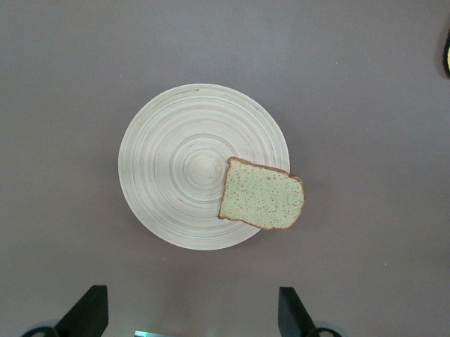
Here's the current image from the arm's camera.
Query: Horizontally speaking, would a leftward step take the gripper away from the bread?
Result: yes
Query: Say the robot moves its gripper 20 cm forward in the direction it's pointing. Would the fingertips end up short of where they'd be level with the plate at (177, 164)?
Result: yes
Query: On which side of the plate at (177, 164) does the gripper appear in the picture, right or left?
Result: right
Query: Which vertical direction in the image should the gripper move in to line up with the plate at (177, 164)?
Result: up
